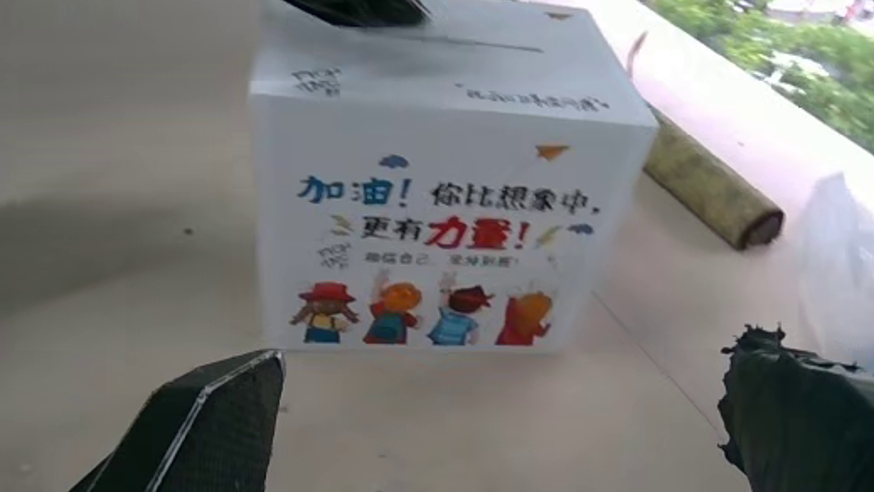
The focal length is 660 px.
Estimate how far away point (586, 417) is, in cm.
35.3
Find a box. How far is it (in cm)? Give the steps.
Pixel: (448, 189)
Edge pixels: (255, 173), (639, 173)
Size in the image = 639 − 255 = 384 px
Real size ≈ 17.5 cm
Distance = focal length × real size / size in the image = 660 × 17.5 / 384 = 30.1 cm
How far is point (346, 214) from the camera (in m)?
0.31
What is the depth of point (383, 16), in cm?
30.6
